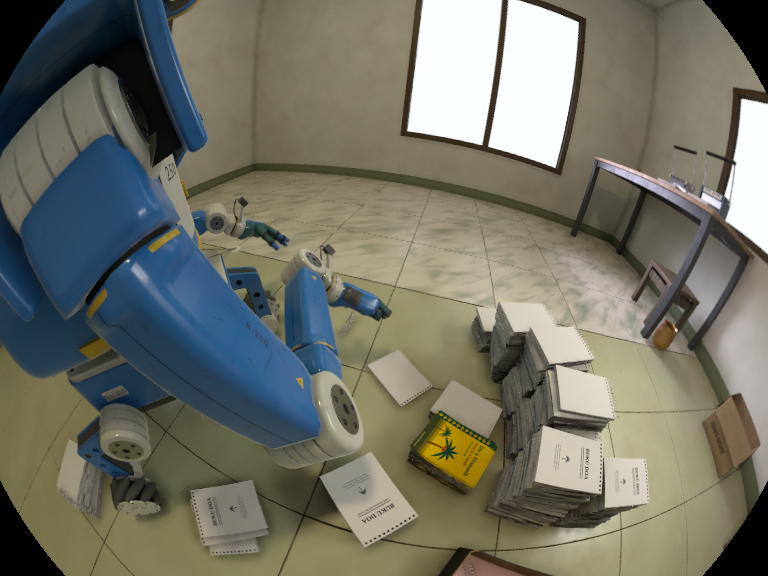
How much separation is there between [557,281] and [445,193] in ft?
4.43

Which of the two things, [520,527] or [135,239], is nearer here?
[135,239]

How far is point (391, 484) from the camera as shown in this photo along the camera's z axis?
35.9 centimetres

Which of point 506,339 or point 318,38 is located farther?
point 318,38

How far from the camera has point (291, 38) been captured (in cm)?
156.8

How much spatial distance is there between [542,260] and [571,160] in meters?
1.27

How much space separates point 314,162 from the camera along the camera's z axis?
7.690 ft

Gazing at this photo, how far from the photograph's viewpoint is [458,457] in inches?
16.41

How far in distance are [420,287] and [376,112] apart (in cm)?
183.1

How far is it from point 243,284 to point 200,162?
6.830 ft

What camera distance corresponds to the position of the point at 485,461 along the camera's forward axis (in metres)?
0.41

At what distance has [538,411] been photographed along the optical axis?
1.359 ft

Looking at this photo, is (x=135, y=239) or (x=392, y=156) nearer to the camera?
(x=135, y=239)

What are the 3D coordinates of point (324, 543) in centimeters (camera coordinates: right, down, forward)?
(-11.3, 48.4, 31.0)

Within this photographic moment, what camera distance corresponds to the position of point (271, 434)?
0.18 metres

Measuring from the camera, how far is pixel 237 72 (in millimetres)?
1628

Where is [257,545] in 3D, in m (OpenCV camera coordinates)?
(-0.240, 0.488, 0.271)

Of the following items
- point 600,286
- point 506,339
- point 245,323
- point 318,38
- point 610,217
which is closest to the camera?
point 245,323

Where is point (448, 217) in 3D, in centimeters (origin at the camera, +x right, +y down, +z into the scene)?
(43.3, -47.3, 165.8)

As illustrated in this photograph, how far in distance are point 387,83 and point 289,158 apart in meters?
1.26

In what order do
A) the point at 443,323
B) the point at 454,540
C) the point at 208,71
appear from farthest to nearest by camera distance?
the point at 208,71
the point at 443,323
the point at 454,540

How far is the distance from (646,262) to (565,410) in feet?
7.24

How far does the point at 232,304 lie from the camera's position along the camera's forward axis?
163 mm
